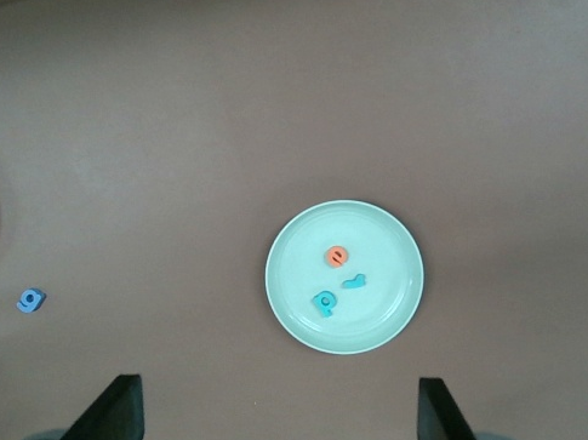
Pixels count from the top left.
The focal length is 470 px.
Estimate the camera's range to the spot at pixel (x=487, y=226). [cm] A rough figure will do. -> It's roughly 59 centimetres from the lens.
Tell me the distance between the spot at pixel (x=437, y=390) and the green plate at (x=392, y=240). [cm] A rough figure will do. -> Close to 47 centimetres.
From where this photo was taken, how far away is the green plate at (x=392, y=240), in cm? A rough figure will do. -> Around 59 centimetres.
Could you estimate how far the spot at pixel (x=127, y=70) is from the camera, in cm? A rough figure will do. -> About 60 centimetres.
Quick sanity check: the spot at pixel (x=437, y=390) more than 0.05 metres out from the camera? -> yes
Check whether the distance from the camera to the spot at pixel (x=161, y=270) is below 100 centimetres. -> yes
